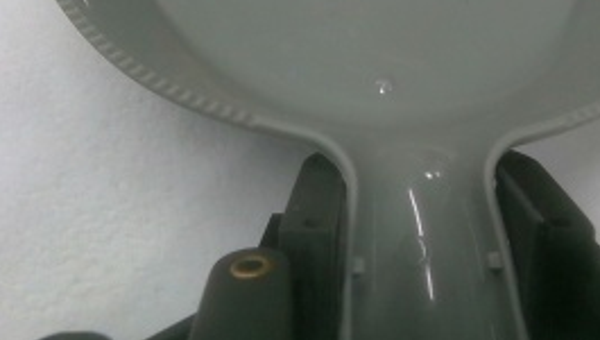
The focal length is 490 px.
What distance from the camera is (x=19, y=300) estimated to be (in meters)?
0.126

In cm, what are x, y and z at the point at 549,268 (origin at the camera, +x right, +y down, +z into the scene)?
(3.8, 1.5, 7.1)

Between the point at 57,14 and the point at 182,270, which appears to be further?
the point at 57,14

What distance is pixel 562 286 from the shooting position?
2.79 inches

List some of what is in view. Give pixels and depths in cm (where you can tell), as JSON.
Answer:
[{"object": "grey plastic dustpan", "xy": [388, 10]}, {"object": "white tabletop", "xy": [28, 182], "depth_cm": 13.5}]

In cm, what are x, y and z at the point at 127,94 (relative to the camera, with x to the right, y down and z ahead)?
(-4.6, -2.1, 14.2)

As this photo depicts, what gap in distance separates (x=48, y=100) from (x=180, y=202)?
0.154 ft

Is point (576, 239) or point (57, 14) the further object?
point (57, 14)

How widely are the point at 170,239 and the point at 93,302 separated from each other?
2.2cm

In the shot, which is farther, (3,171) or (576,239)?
(3,171)

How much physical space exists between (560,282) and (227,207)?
0.084 meters

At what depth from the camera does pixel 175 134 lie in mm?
138

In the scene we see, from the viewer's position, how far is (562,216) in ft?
0.236

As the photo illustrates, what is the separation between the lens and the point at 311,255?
0.253 ft

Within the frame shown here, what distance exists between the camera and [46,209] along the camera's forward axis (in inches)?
5.23

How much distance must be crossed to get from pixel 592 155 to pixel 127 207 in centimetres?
12.8

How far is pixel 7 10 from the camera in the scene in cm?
15.2

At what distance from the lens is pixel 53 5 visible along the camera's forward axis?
15.1 cm
